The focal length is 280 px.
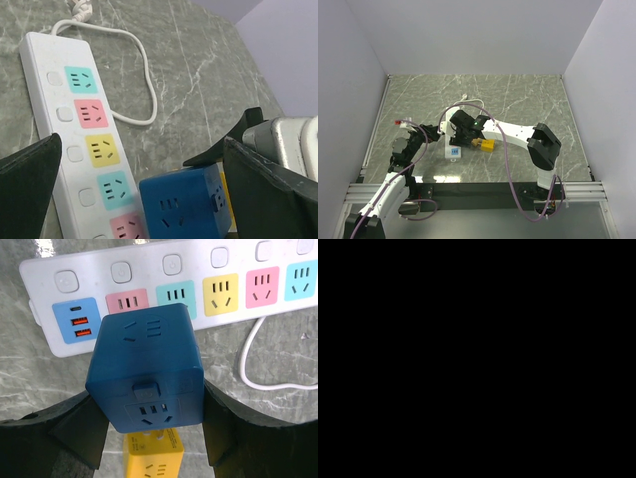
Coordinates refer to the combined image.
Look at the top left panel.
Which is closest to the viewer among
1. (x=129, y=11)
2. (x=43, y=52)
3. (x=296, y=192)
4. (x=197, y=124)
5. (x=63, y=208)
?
(x=296, y=192)

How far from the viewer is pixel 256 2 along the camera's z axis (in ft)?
2.94

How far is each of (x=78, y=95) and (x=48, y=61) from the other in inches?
1.84

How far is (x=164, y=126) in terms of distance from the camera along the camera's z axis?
42.8cm

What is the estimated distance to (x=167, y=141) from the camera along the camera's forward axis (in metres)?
0.42

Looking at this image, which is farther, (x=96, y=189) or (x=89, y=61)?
(x=89, y=61)

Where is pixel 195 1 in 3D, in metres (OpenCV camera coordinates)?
(0.102, -0.333, 0.789)

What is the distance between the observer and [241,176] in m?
0.12

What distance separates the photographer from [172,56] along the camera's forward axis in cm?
55.1

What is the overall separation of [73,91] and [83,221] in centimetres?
13.2

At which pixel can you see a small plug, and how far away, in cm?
(78, 5), 39.5 cm

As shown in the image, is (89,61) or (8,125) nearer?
(8,125)

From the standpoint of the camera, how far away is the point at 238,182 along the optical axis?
0.12 m

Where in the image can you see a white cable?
(150, 83)

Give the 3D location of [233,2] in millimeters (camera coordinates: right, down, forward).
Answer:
(227, -357, 852)

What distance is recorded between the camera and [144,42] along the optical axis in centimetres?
51.0

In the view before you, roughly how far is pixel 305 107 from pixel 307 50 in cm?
16.2

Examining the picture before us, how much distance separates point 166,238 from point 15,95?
0.677 ft

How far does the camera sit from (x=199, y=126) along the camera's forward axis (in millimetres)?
490
